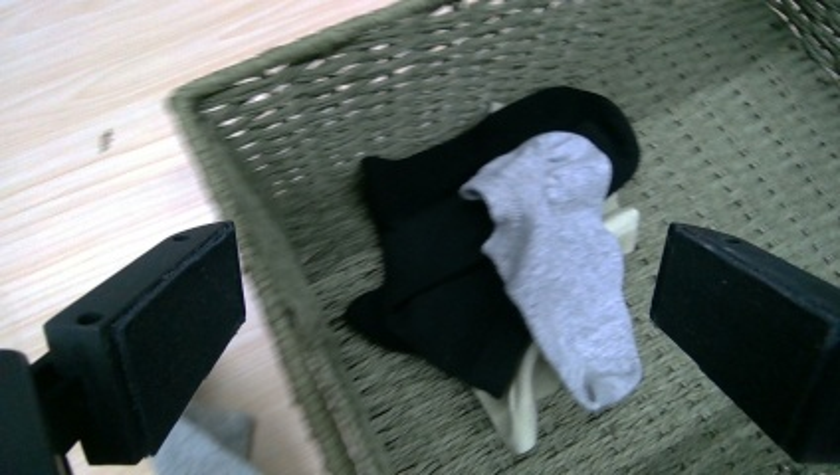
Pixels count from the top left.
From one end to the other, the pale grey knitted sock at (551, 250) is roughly 130 mm.
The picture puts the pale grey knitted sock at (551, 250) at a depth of 193 mm.
